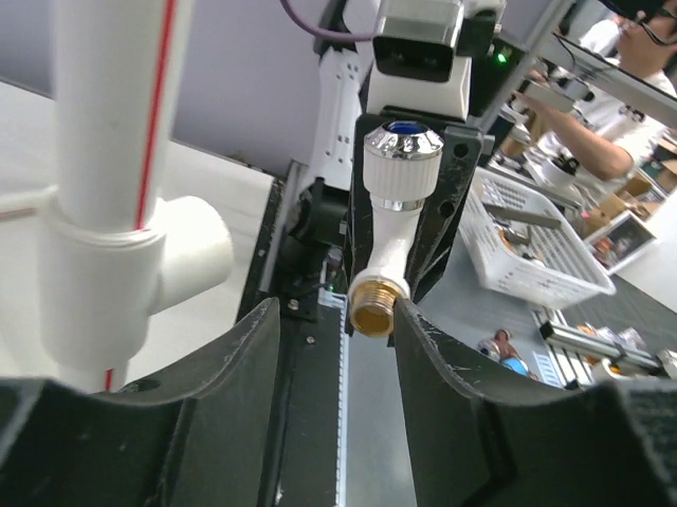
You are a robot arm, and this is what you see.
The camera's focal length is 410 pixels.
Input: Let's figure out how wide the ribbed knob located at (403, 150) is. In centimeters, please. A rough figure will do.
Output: 4 cm.
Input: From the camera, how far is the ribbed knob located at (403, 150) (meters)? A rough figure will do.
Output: 0.19 m.
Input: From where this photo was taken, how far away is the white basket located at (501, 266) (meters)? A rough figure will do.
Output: 0.72 m.
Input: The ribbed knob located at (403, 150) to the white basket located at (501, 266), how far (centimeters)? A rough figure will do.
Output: 59 cm.
